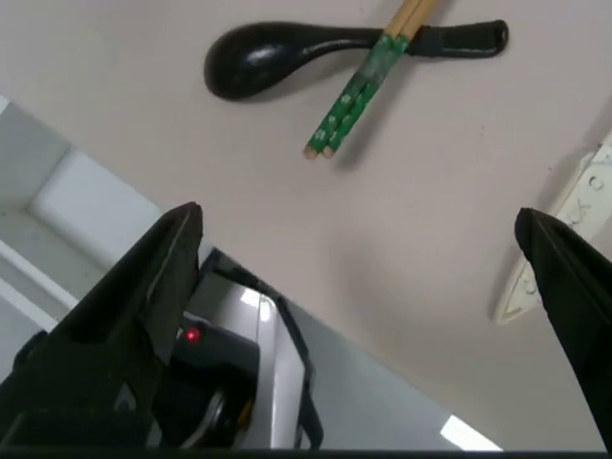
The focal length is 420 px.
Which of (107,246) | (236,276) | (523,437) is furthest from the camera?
(236,276)

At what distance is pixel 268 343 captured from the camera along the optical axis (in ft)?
2.804

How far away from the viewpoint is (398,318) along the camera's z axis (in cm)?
24.4

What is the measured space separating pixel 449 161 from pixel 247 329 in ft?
2.243

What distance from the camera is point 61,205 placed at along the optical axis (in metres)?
0.717

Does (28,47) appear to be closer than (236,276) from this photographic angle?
Yes

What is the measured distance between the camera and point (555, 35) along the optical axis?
0.247 metres

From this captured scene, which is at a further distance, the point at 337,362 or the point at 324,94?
the point at 337,362

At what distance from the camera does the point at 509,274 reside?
0.244 meters

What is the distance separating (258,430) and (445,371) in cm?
75.5

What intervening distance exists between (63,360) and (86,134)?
0.782ft

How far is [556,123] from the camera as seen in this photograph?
0.811 ft

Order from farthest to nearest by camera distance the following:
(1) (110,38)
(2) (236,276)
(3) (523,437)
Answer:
(2) (236,276) > (1) (110,38) > (3) (523,437)

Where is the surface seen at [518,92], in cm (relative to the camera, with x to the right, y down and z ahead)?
(13.2, -8.5, 25.1)

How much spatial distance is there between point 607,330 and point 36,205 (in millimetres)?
820

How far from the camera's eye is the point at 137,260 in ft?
0.317

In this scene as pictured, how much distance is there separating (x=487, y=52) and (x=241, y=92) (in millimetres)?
147

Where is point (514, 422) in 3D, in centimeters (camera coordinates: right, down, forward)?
(12.0, 11.1, 23.2)

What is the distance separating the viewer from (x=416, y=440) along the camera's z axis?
96.9 cm

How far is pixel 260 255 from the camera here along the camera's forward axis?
255mm

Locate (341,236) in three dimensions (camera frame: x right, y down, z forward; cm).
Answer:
(2.2, 0.5, 25.3)

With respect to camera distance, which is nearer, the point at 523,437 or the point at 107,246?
the point at 523,437

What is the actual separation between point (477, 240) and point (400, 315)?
0.066 m
